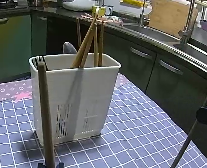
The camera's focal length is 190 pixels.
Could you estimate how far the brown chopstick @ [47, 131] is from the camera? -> 10.6 centimetres.
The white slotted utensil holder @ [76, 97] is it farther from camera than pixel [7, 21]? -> No
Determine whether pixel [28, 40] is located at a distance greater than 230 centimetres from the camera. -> No
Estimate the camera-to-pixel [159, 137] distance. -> Maybe 42.6 centimetres.
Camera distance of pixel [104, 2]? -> It's roughly 175.5 centimetres from the lens.
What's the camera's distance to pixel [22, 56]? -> Around 182.7 centimetres.
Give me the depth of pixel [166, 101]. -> 96.2 centimetres or so.
